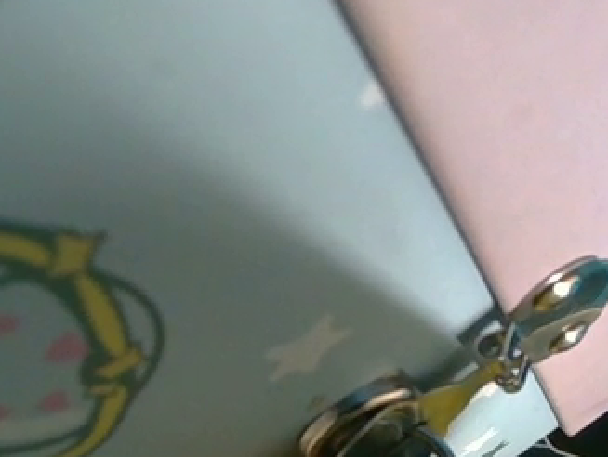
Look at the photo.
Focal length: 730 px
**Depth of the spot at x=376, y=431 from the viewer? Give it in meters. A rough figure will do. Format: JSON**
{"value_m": 0.07}

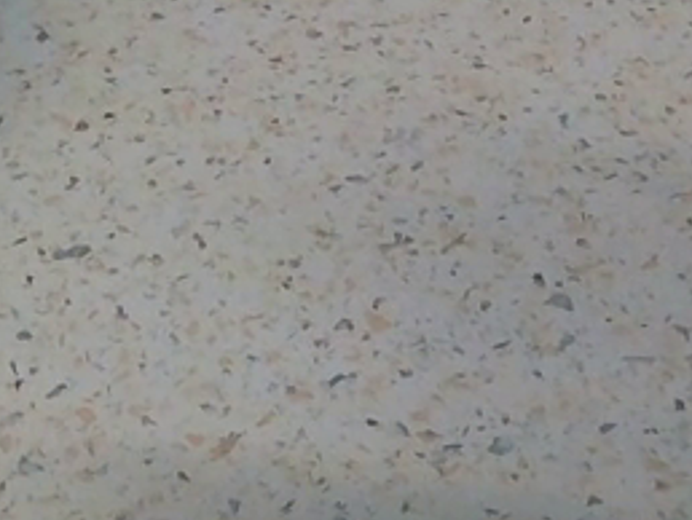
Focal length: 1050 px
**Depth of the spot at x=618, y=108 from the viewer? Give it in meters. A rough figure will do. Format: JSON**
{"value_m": 0.24}

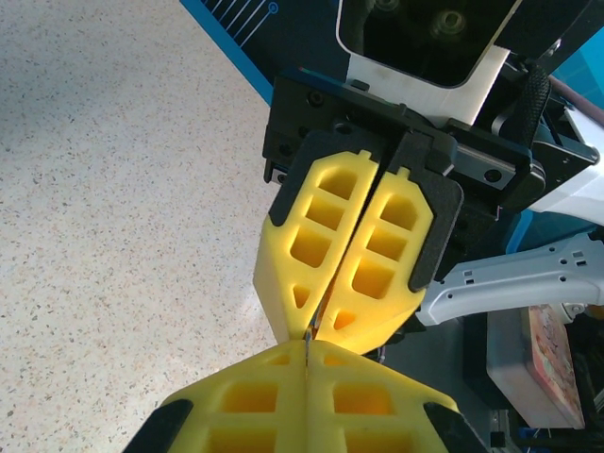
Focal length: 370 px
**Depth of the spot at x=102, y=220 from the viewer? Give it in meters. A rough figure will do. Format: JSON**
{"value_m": 0.37}

